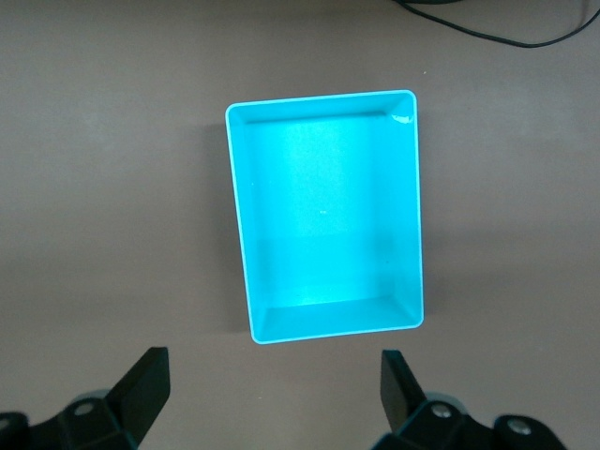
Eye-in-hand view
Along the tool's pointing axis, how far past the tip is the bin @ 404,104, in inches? 13 inches
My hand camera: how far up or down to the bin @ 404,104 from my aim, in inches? 7 inches up
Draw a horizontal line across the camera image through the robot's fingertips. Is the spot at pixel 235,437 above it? no
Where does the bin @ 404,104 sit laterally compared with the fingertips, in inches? 6 inches to the right
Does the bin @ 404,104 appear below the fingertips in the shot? no
